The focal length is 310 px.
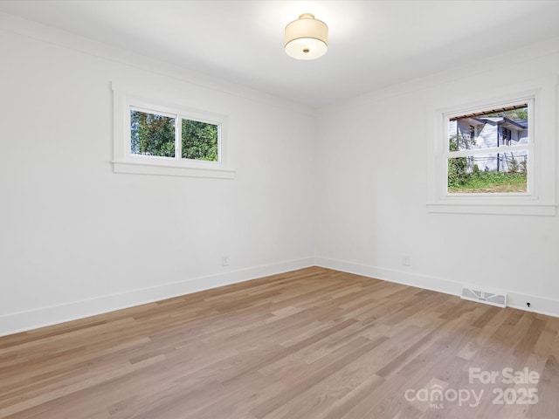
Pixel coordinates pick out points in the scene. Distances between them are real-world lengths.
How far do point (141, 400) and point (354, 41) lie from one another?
10.7 feet

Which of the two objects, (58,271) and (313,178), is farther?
(313,178)

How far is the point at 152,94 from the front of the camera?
3.33 meters

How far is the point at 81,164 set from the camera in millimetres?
2893

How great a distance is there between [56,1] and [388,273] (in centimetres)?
443

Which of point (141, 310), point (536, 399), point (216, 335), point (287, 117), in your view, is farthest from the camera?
point (287, 117)

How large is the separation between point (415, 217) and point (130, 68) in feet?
12.2

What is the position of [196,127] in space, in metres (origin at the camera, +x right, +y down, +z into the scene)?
(-1.04, -1.03, 3.81)

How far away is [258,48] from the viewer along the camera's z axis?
308cm

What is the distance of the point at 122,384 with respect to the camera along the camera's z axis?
1815 mm

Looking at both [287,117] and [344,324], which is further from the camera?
[287,117]

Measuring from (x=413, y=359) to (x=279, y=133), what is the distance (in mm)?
3468

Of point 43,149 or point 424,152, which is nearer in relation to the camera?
point 43,149

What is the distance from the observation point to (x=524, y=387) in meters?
1.78

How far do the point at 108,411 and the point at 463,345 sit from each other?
238 centimetres

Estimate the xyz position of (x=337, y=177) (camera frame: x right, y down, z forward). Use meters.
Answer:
(0.92, -0.50, 4.83)

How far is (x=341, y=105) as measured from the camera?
4742 mm

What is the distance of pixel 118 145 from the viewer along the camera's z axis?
310cm

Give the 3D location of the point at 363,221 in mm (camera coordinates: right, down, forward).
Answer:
(1233, 173, 4484)

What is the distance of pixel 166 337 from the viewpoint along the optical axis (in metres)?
2.45

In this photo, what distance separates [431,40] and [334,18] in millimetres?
1043

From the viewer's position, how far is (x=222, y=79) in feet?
12.7

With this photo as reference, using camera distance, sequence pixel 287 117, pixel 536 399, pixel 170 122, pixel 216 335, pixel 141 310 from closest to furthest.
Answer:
1. pixel 536 399
2. pixel 216 335
3. pixel 141 310
4. pixel 170 122
5. pixel 287 117
